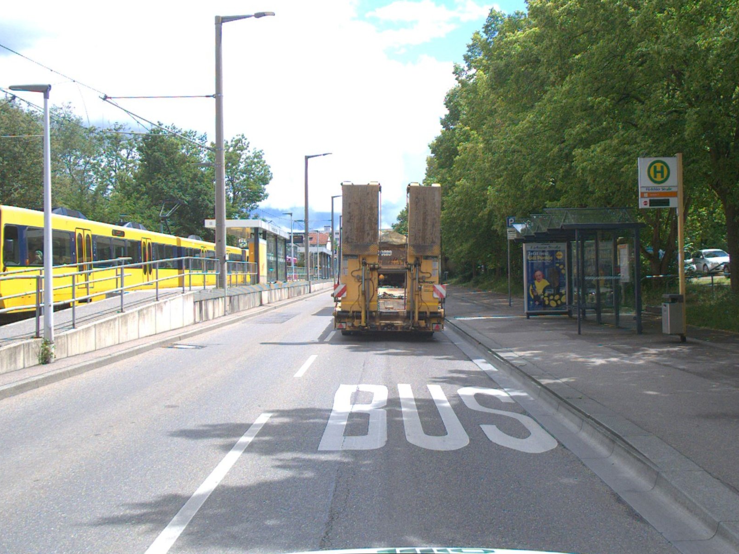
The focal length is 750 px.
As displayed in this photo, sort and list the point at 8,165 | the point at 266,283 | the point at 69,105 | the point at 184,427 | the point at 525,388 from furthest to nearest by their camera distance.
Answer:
the point at 69,105, the point at 8,165, the point at 266,283, the point at 525,388, the point at 184,427

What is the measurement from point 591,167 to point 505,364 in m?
5.80

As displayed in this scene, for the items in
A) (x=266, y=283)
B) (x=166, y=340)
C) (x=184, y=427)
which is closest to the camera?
(x=184, y=427)

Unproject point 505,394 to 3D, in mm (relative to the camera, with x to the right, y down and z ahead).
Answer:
(1786, 1466, 9742)

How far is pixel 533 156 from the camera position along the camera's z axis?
63.0ft

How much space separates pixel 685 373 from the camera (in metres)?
9.70

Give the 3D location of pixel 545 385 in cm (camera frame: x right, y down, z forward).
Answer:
(225, 132, 946)

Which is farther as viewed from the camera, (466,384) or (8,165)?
(8,165)

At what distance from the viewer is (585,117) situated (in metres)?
21.6

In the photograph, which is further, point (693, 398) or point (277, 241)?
point (277, 241)

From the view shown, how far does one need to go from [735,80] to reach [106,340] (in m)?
11.7

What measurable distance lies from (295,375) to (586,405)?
16.1 ft

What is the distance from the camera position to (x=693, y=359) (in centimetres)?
1102

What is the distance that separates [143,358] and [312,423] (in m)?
6.73

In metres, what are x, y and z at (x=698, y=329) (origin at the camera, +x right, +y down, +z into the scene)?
(7.32, 1.11, 16.33)

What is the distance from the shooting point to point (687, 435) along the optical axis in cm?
624

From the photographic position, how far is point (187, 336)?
1740cm

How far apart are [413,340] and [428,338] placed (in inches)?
43.3

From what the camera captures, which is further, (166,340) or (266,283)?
(266,283)

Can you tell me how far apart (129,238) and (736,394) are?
2808 centimetres

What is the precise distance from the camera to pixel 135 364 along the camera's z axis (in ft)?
41.8

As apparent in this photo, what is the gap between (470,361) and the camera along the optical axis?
13.5 m

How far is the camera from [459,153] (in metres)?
39.2
